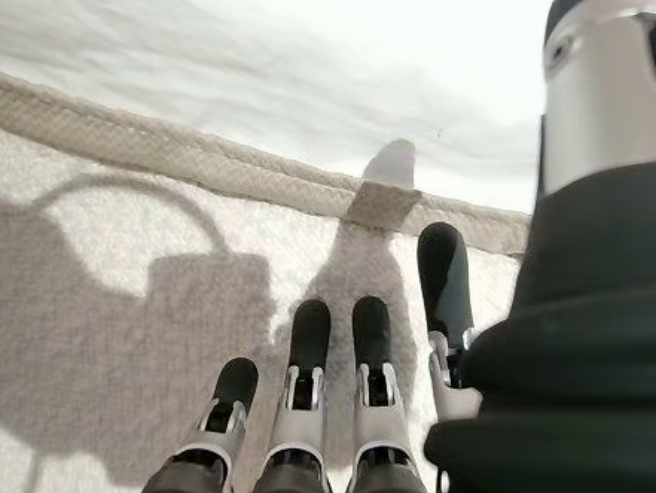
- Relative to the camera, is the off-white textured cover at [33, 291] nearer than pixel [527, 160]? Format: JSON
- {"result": false}
